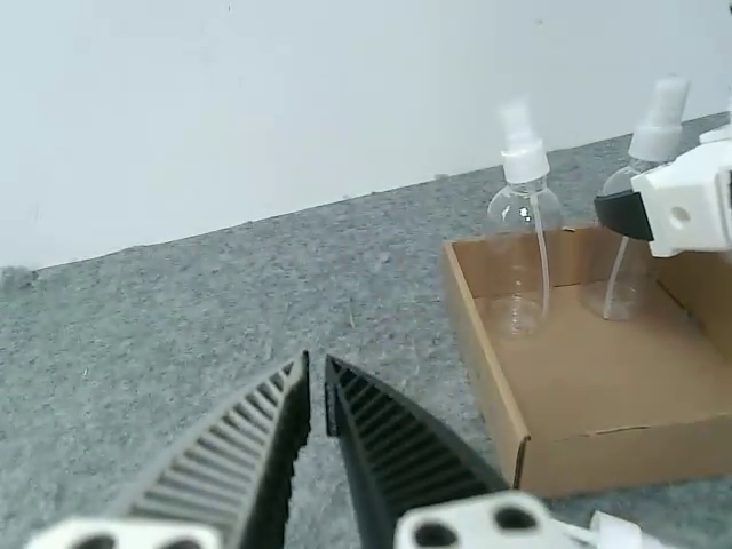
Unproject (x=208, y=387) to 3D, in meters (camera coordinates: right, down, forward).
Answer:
(-0.100, 0.069, 0.331)

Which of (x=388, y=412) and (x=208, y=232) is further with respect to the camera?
(x=208, y=232)

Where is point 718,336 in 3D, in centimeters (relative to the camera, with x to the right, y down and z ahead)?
(20.7, 3.3, 30.2)

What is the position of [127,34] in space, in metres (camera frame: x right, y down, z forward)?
(-0.177, -0.182, 0.385)

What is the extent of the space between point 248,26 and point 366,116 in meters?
0.123

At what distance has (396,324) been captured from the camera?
35.7 centimetres

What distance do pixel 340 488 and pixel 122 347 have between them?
203 mm

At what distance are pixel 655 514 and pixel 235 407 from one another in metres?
0.227

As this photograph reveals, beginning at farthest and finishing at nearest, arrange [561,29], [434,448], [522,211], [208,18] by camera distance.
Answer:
[561,29], [208,18], [522,211], [434,448]

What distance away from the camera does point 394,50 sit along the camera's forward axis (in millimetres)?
440

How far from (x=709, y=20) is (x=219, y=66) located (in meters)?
0.460

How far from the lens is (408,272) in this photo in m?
0.403

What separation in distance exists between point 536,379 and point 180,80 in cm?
34.7

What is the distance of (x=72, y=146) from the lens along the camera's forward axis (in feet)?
1.380

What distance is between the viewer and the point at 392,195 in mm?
508

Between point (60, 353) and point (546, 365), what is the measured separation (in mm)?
336

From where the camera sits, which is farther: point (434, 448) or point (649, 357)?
point (649, 357)

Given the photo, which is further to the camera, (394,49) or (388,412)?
(394,49)

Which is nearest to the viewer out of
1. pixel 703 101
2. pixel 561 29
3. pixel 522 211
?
pixel 522 211

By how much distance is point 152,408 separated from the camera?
0.323m

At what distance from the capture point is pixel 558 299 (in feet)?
1.168

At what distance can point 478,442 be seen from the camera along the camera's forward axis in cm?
27.6

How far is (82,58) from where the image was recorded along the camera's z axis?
38.7cm
